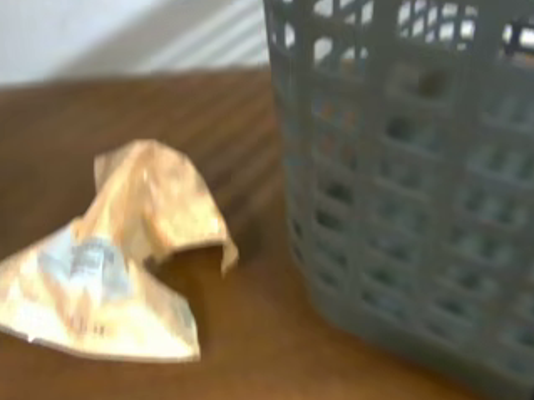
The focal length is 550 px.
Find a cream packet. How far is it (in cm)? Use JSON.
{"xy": [69, 297], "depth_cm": 30.5}
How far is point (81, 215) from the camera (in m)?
0.43
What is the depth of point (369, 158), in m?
0.24
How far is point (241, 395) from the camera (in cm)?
30.8
